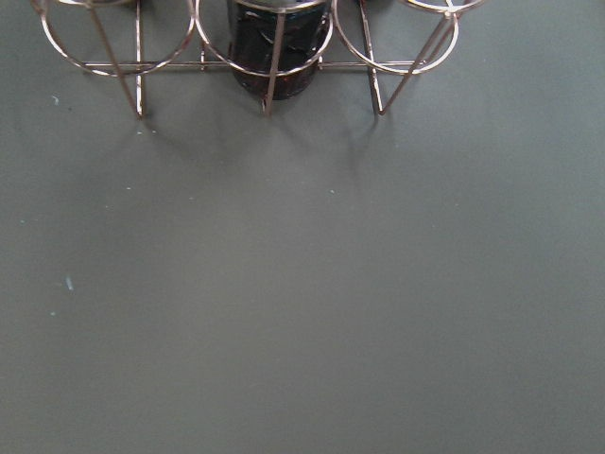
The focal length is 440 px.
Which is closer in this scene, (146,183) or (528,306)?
(146,183)

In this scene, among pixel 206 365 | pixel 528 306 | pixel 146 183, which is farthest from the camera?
pixel 528 306

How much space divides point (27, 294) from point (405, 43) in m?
0.329

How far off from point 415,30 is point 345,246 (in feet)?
0.635

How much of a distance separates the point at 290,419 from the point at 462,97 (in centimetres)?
27.5

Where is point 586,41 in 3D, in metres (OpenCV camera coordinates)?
(0.252, -0.167, 0.387)

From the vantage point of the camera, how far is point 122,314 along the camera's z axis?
0.277 metres

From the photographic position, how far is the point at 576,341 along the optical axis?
12.64 inches

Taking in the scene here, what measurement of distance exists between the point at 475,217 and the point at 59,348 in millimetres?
297

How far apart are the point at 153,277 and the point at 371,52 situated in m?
0.237

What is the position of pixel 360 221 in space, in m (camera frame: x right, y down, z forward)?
(0.042, -0.006, 0.318)

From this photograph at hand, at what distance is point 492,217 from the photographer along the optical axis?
0.334 m

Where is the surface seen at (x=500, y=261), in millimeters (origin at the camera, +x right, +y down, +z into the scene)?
(147, 24, 327)

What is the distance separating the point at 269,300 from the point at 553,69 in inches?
12.22

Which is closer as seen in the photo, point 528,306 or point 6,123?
point 6,123

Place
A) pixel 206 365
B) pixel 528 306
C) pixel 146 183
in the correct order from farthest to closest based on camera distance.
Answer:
1. pixel 528 306
2. pixel 146 183
3. pixel 206 365

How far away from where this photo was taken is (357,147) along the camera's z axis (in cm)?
33.1

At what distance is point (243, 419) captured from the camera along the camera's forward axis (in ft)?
0.900

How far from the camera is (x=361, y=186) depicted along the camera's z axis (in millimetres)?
324

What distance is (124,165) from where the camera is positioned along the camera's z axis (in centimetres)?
30.0

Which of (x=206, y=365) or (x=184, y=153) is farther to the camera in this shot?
(x=184, y=153)

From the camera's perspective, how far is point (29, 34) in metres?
0.311

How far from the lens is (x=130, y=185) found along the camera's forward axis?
0.977ft
